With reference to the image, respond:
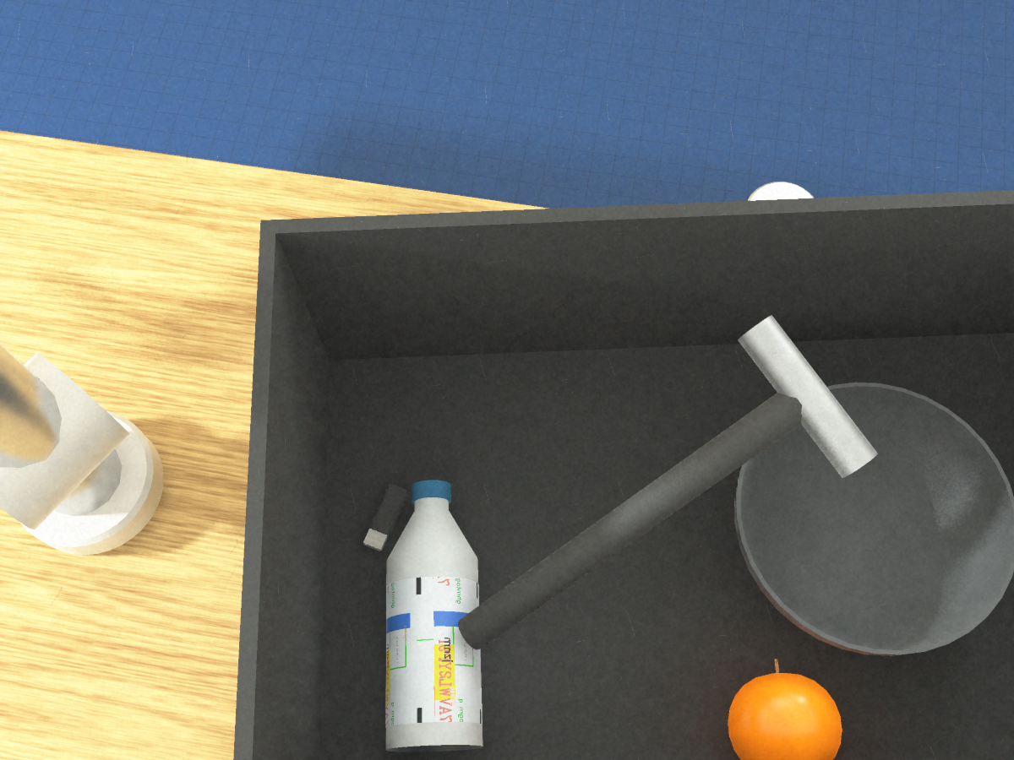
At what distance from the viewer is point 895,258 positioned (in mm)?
807

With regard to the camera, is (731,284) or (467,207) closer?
(731,284)

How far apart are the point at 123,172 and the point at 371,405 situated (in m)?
0.327

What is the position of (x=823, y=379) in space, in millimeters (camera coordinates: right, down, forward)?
(261, 0, 928)

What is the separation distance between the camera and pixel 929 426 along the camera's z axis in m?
0.847

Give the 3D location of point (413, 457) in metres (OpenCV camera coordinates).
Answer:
(-0.076, 0.063, 0.909)

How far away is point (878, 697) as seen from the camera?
834mm

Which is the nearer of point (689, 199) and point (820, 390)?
point (820, 390)

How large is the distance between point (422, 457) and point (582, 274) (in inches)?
8.25

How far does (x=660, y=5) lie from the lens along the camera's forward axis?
1823 millimetres

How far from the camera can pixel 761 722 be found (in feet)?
2.499

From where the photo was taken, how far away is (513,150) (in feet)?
5.661

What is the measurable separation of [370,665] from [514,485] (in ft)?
0.583

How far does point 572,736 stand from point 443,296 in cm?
33.9

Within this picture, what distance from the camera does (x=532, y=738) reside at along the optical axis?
82.8 cm

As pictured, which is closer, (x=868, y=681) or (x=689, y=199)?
(x=868, y=681)

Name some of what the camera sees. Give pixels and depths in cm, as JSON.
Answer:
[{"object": "hammer", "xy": [689, 479], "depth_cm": 73.4}, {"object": "bottle", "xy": [431, 632], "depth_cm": 79.0}]

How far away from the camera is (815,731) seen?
0.755 meters
